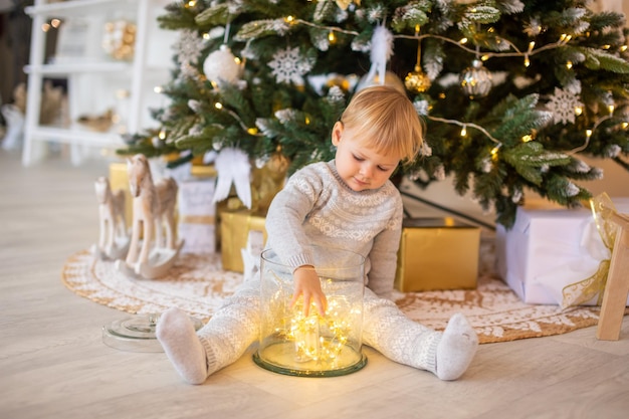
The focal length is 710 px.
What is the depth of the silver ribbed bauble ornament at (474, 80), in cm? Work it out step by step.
Endpoints: (475, 58), (475, 97)
Actual size ≈ 8.1 cm
Size in pixels = 97 − 58 = 39 px
Depth = focal length × actual size ÷ size in pixels = 710 × 8.1 ÷ 39 = 147.5 cm
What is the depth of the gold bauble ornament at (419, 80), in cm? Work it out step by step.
Endpoints: (404, 81), (430, 81)
Actual size ≈ 5.7 cm
Size in pixels = 430 − 404 = 26 px
Depth = focal length × actual size ÷ size in pixels = 710 × 5.7 ÷ 26 = 155.7 cm
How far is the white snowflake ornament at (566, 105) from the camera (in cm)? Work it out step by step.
Endpoints: (545, 105), (583, 105)
Actual size ≈ 8.2 cm
Size in pixels = 583 − 545 = 38 px
Depth = focal length × actual size ÷ size in pixels = 710 × 8.2 ÷ 38 = 153.2 cm
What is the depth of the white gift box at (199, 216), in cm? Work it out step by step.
Endpoints: (197, 179), (196, 254)
Actual size ≈ 19.4 cm
Size in pixels = √((197 − 196)² + (254 − 179)²) = 75 px
Depth = focal length × actual size ÷ size in pixels = 710 × 19.4 ÷ 75 = 183.7 cm
